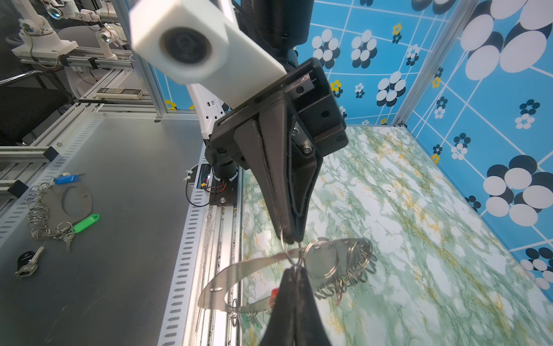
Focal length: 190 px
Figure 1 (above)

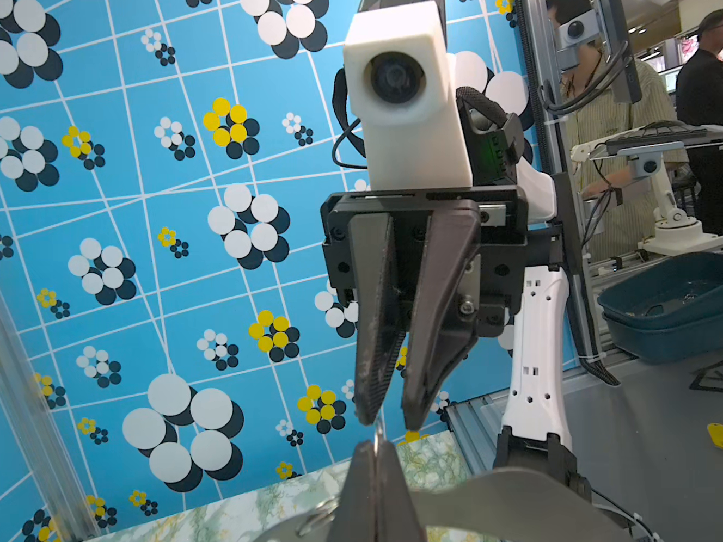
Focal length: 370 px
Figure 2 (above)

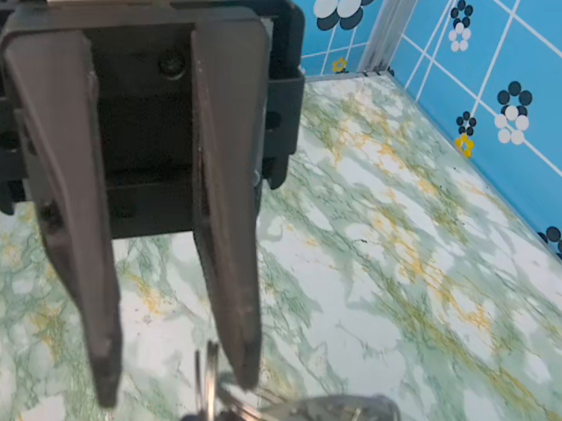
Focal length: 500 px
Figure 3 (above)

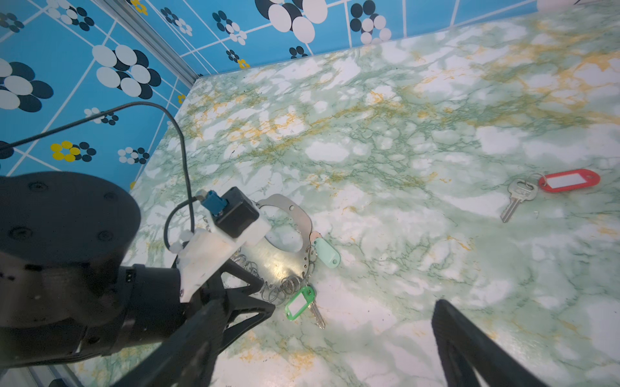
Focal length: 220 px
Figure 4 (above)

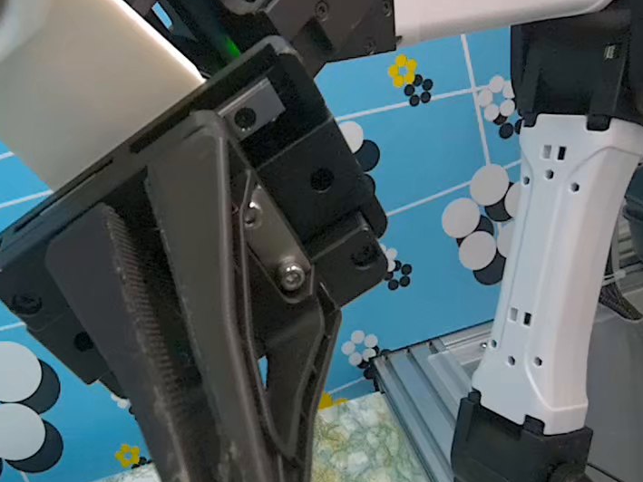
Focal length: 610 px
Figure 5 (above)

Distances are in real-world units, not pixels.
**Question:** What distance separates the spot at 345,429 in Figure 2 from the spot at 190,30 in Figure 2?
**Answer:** Around 71.2 centimetres, point to point.

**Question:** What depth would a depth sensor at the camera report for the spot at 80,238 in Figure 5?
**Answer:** Close to 13.0 centimetres.

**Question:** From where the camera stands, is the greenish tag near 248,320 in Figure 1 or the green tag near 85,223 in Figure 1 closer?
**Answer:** The greenish tag, I think.

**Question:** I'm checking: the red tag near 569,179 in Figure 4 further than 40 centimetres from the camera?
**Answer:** no

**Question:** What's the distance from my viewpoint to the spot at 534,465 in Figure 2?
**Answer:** Looks like 36.3 centimetres.

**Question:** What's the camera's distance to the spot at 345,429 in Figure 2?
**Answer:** 72.9 centimetres, roughly.

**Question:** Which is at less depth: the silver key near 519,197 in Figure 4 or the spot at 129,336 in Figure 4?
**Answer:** The spot at 129,336 in Figure 4 is closest.

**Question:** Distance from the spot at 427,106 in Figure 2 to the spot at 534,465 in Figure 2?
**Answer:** Straight line: 35.8 centimetres.

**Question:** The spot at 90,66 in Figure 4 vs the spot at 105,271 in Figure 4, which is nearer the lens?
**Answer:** Should be the spot at 105,271 in Figure 4.

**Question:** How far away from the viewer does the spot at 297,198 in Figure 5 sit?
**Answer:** Its depth is about 16.6 centimetres.

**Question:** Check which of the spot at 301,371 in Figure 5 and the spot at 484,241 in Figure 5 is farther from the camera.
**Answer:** The spot at 484,241 in Figure 5 is more distant.

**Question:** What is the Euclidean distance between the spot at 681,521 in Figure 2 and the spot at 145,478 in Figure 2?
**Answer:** Around 83.8 centimetres, point to point.

